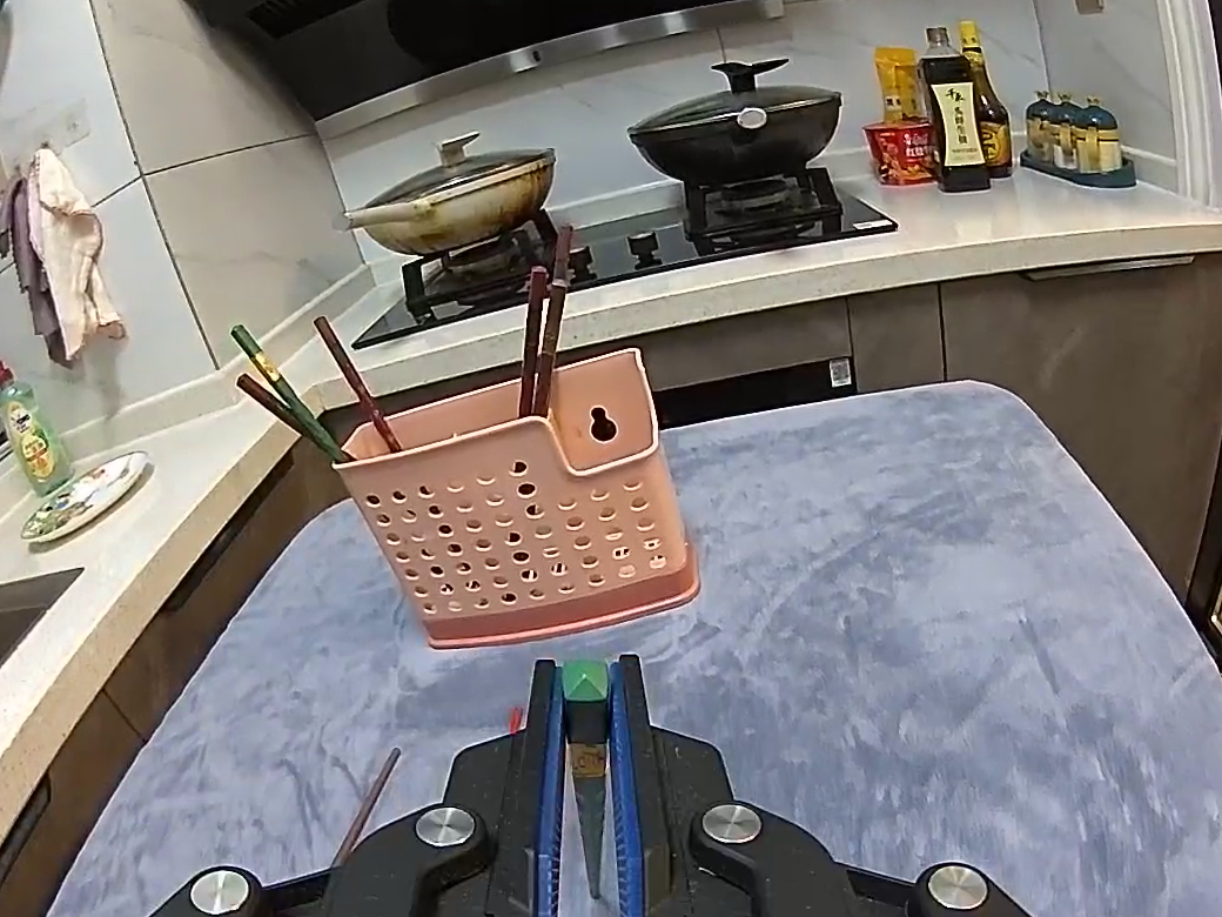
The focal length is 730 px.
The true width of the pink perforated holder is 0.18m.
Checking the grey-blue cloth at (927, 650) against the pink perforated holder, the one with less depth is the grey-blue cloth.
